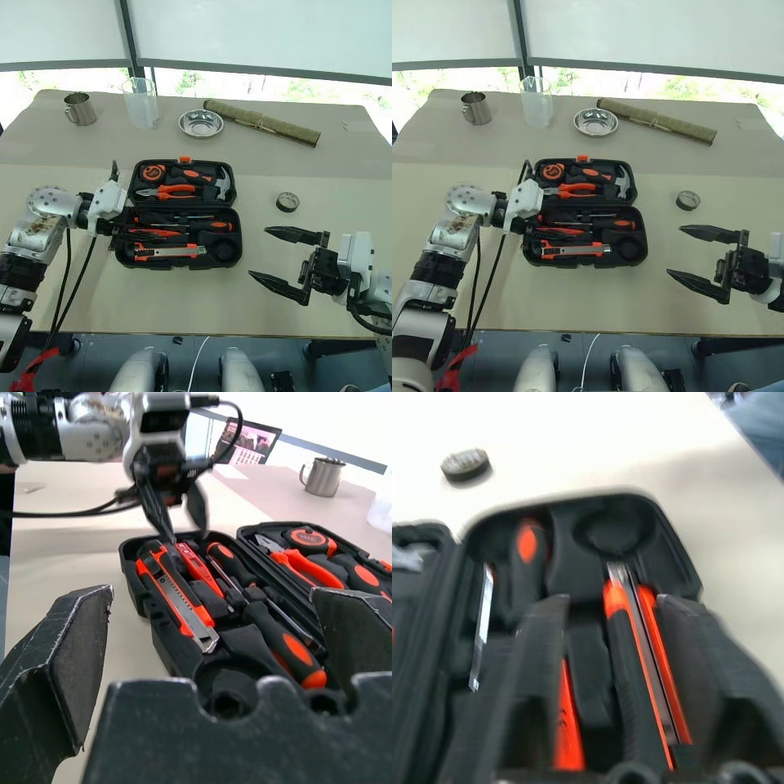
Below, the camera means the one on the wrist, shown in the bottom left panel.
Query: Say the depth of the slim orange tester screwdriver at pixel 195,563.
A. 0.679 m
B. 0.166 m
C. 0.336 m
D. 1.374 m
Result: C. 0.336 m
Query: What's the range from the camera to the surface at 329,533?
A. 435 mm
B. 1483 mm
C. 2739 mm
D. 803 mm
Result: A. 435 mm
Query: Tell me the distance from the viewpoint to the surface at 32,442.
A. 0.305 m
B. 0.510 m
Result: A. 0.305 m
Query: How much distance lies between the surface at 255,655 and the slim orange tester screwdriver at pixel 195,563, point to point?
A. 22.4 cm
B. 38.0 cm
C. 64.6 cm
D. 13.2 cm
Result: D. 13.2 cm
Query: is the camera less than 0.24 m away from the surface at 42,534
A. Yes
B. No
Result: B. No
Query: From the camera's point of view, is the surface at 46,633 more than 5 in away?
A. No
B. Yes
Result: A. No
